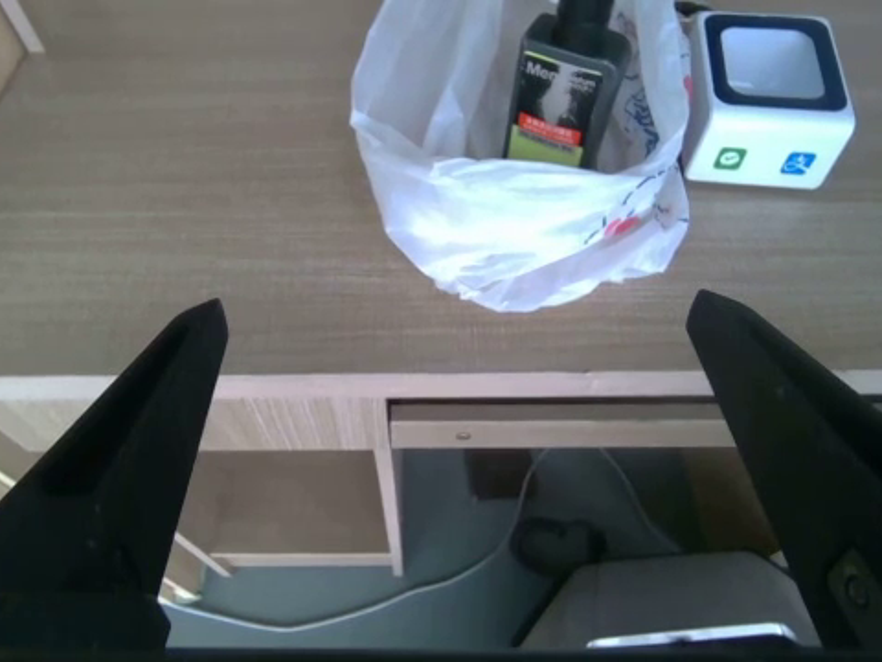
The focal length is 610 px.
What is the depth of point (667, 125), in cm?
33.5
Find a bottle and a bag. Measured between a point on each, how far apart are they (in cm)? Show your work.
Bottle: pixel (576, 54), depth ≈ 33.9 cm
Bag: pixel (522, 230), depth ≈ 31.8 cm
Difference in the image plane ≈ 10.8 cm
Depth difference = 33.9 − 31.8 = 2.1 cm
Total distance = √(difference in the image plane² + depth difference²) = √(10.8² + 2.1²) = 11.0 cm
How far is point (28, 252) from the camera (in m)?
0.387
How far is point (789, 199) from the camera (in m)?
0.420
